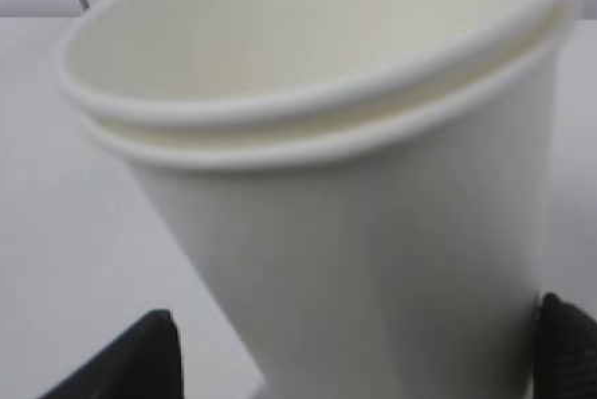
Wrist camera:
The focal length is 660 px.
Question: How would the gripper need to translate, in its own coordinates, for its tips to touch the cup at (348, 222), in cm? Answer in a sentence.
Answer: The fingertips need to go 0.1 cm to the left, 3.8 cm up and 2.6 cm back.

